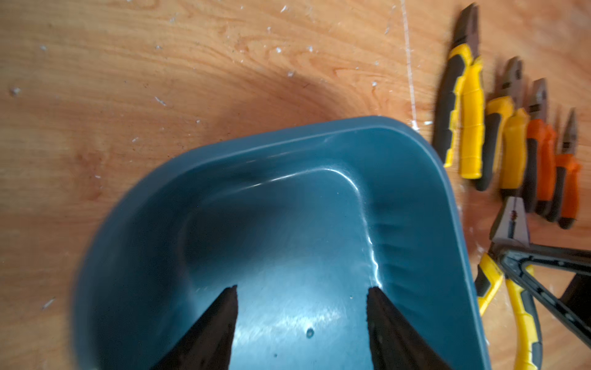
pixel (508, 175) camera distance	24.1 centimetres
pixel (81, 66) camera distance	11.2 centimetres
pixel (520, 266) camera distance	17.7 centimetres
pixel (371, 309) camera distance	8.0 centimetres
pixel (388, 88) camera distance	19.1 centimetres
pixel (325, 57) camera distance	16.8 centimetres
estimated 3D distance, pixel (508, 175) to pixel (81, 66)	38.9 centimetres
